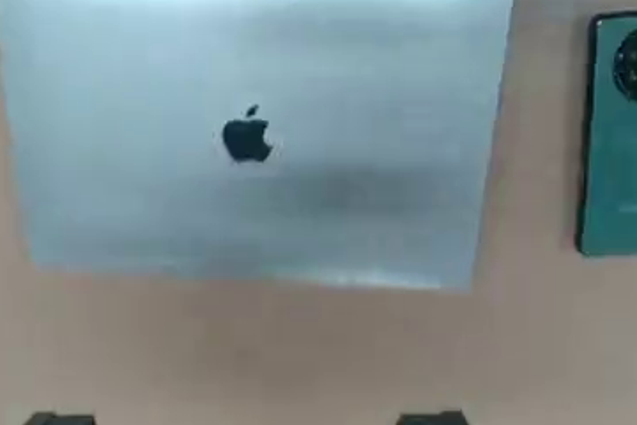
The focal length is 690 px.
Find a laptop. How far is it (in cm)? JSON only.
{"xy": [229, 112], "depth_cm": 42.6}
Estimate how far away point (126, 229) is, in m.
0.466
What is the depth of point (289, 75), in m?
0.414
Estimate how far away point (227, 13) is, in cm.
40.2
